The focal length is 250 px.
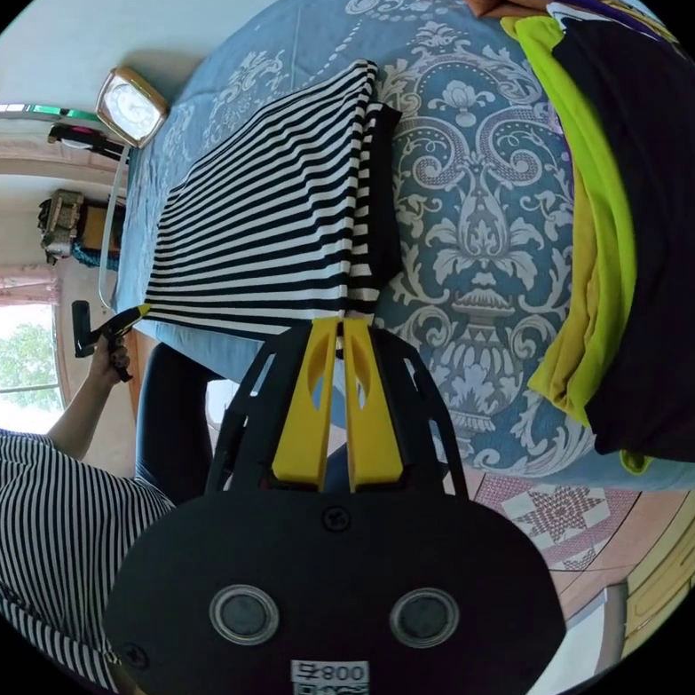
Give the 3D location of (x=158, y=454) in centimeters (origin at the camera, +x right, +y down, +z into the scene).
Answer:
(-50.4, 29.9, 52.3)

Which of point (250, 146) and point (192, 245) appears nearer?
point (250, 146)

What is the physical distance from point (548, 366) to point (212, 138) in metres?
0.838

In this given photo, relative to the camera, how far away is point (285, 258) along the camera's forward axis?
0.330 metres

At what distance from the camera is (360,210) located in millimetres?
253

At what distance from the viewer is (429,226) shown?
23.5cm

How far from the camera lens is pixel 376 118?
0.219 m

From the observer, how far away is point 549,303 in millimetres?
183

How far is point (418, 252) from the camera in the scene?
0.244m

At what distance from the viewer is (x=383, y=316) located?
271 millimetres

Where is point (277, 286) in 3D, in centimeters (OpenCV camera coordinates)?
(-10.1, -8.7, 34.1)

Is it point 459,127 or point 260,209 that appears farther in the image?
point 260,209

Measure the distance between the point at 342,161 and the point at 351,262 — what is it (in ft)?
0.435

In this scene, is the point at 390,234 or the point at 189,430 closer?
the point at 390,234

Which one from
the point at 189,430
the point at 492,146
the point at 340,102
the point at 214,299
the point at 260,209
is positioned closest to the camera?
the point at 492,146

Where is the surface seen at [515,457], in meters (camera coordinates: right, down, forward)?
(0.169, 0.113, 0.207)

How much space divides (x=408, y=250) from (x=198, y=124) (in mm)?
860

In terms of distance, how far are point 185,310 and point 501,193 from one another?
61.1 centimetres

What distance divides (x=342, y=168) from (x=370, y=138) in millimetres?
52

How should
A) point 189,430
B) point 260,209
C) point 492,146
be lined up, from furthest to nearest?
point 189,430 → point 260,209 → point 492,146

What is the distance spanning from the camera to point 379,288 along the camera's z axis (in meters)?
0.264

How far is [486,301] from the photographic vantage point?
21.5 centimetres

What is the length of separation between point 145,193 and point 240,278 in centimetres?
106.1
